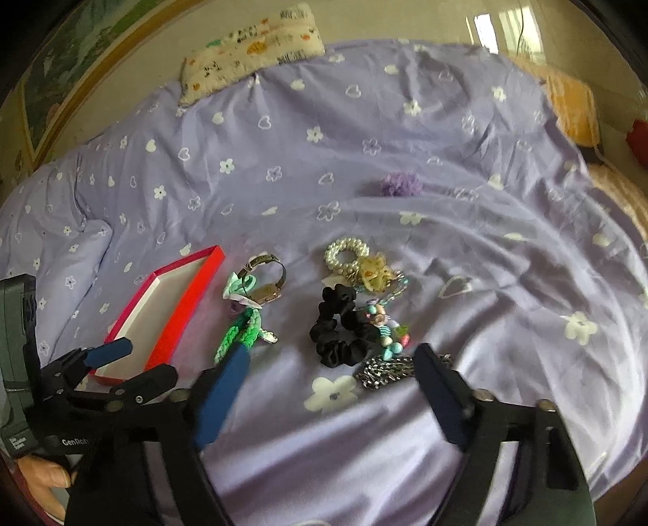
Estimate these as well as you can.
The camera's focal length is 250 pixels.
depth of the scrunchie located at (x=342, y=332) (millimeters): 224
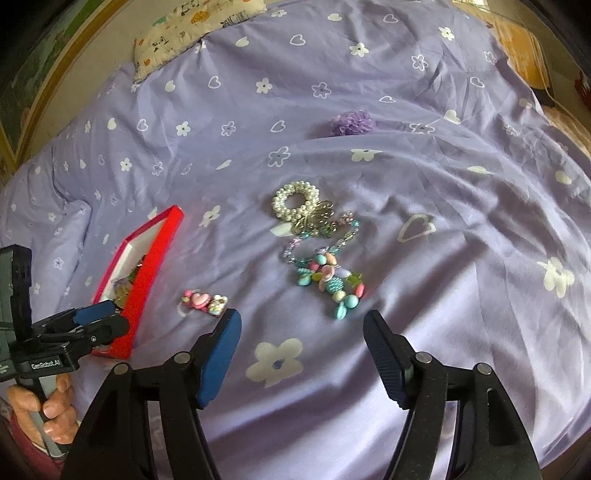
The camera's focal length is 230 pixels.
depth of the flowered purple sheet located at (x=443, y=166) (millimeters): 208
